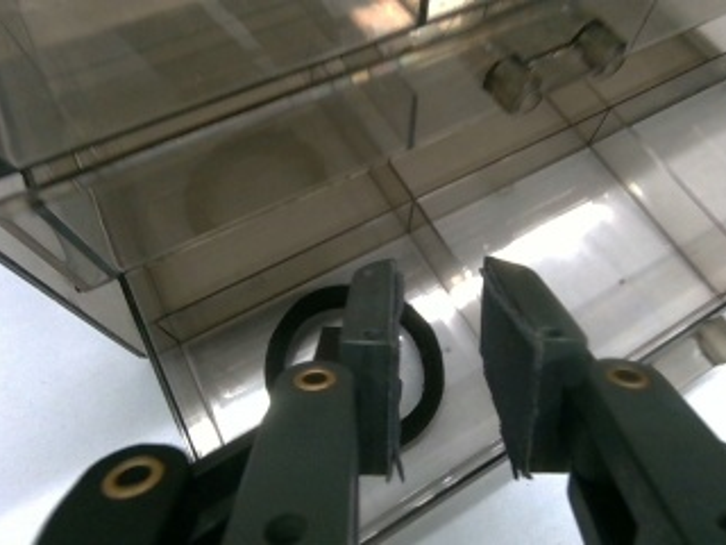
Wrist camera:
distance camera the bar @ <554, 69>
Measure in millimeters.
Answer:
113 mm
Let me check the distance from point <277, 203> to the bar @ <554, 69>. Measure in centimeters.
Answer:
7.2 cm
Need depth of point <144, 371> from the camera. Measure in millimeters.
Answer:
137 mm
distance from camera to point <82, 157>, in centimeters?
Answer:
8.0 cm
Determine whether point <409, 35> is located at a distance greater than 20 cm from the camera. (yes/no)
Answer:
no
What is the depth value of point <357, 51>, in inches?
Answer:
3.5 in
